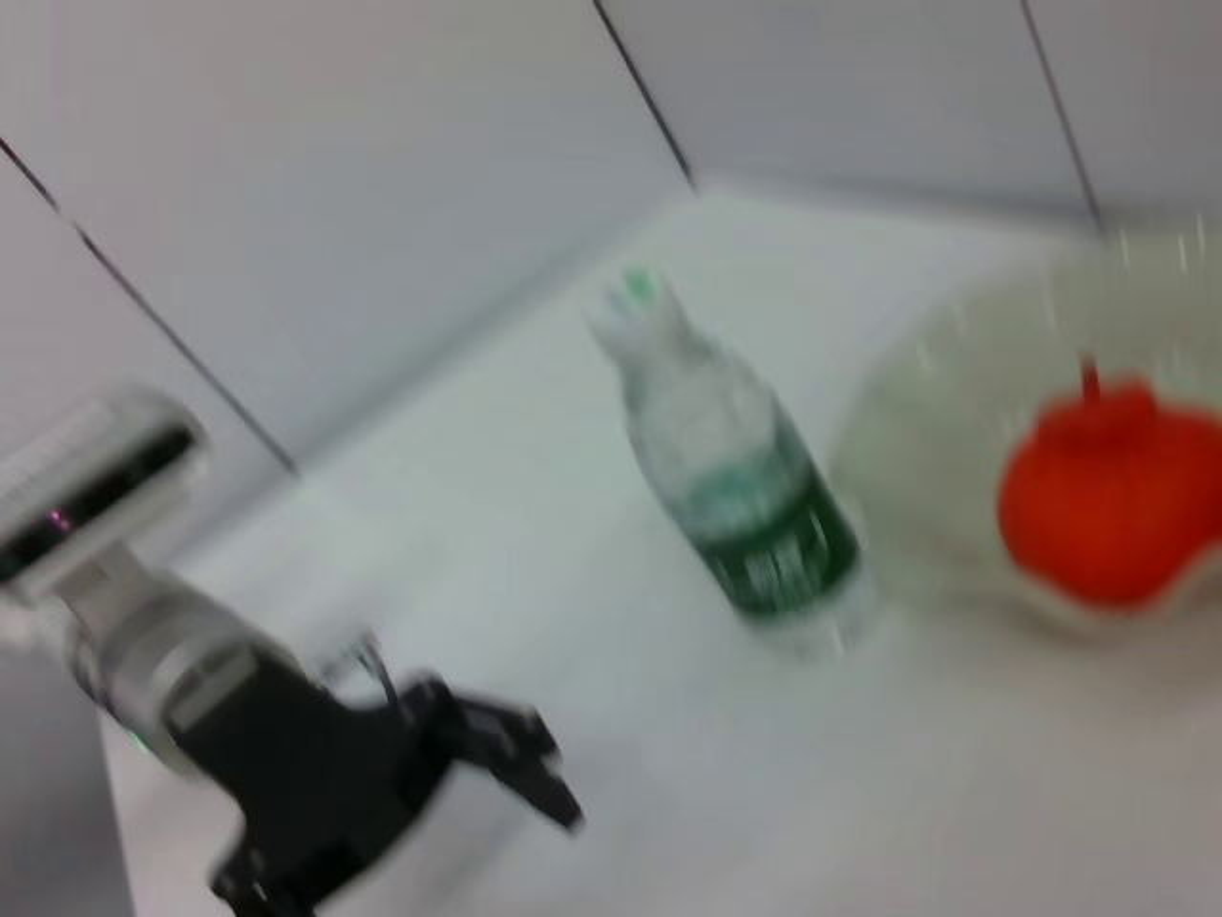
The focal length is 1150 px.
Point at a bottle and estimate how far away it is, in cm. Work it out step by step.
Location: (755, 497)
Edges: (663, 507), (795, 422)
Size in the image = √((795 - 663)² + (507 - 422)²) = 157 px
Actual size ≈ 5.9 cm
Depth = focal length × actual size / size in the image = 1150 × 5.9 / 157 = 43.2 cm
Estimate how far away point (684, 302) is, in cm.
80.1
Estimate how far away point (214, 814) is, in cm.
60.7
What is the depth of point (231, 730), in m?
0.388
